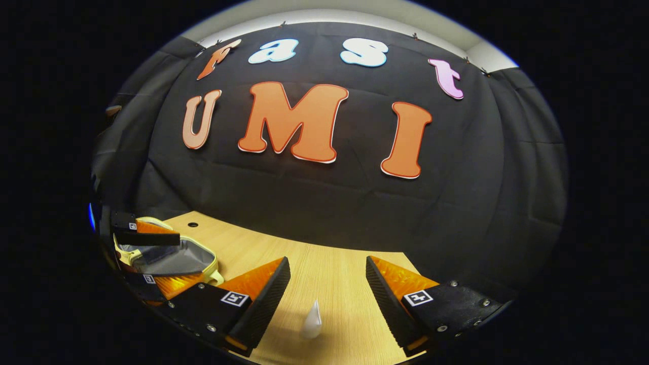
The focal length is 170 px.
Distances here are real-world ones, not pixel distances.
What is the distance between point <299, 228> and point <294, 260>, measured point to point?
145 mm.

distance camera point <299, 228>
602 mm.

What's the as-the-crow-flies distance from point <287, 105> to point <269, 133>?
125 mm.

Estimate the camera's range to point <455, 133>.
462 mm.

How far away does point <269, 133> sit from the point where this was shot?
492 mm.

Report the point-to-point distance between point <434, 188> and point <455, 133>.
278 mm.

